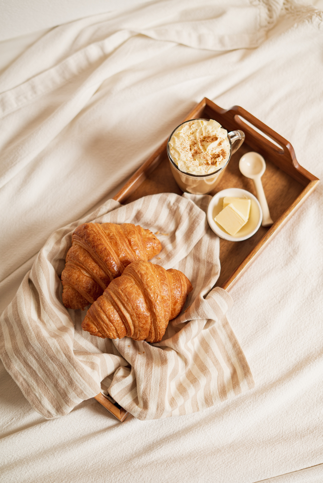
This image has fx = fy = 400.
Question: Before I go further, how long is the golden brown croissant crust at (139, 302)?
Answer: 14.5 cm

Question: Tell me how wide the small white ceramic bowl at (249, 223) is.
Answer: 8.0 cm

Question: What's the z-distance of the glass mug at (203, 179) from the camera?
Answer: 53.8 cm

